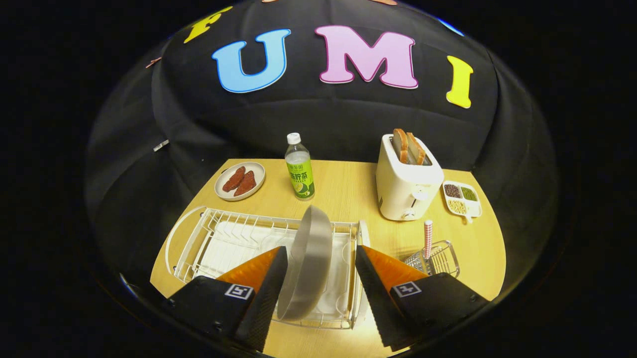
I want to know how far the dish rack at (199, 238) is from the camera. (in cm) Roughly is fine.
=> Roughly 36 cm.
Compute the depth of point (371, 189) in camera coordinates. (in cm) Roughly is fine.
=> Roughly 50 cm.
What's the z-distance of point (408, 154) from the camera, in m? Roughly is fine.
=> Roughly 0.35 m.
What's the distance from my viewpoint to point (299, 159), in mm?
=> Roughly 380 mm.
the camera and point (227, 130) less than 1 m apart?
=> Yes.
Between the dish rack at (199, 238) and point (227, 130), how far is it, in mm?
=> Roughly 540 mm.
